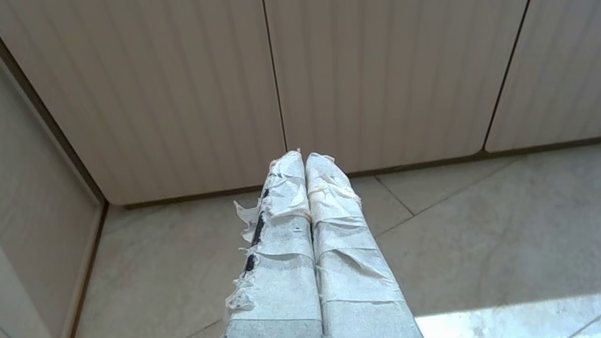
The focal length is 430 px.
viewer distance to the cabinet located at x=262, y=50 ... 733 millimeters
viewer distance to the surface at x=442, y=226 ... 900 millimeters
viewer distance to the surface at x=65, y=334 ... 763 millimeters
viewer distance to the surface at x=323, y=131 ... 876 millimeters
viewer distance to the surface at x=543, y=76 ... 839 millimeters
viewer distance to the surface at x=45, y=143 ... 817 millimeters
